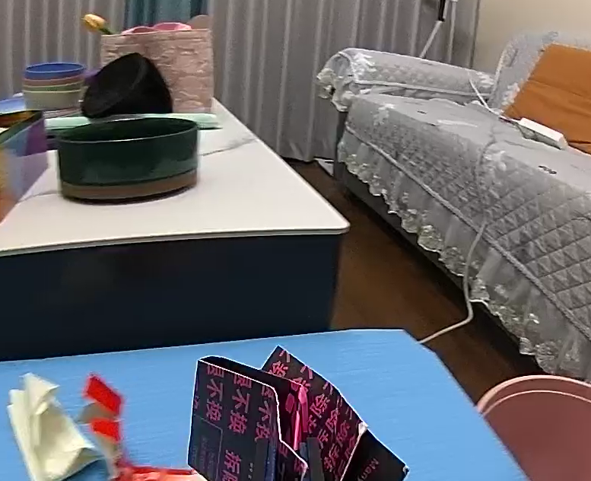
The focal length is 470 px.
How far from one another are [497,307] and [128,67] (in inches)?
32.57

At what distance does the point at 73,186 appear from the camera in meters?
0.39

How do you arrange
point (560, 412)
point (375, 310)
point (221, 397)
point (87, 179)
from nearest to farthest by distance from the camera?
point (221, 397)
point (87, 179)
point (560, 412)
point (375, 310)

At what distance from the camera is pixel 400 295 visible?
45.14 inches

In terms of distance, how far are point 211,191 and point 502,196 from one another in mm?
681

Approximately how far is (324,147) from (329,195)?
531 millimetres

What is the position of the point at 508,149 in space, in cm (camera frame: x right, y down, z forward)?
(45.5, -21.3, 93.2)

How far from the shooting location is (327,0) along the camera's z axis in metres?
2.01

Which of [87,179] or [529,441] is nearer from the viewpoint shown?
[87,179]

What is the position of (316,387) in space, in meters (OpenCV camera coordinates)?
(0.007, 0.045, 0.141)

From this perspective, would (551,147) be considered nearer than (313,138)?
Yes

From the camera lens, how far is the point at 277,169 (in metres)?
0.53

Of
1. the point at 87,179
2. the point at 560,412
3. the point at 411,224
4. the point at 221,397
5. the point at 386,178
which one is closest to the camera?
the point at 221,397

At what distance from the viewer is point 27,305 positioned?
0.32 metres

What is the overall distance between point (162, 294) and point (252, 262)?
73 mm

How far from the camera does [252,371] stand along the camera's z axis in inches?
5.78

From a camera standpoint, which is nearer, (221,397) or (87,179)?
(221,397)

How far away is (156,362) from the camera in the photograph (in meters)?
0.34

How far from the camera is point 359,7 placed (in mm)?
2064

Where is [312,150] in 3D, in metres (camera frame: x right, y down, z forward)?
(0.082, -0.450, 2.299)

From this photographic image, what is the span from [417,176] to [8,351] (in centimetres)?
109.5

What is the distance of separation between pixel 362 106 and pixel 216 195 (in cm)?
126.3

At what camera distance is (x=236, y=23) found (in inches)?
77.14
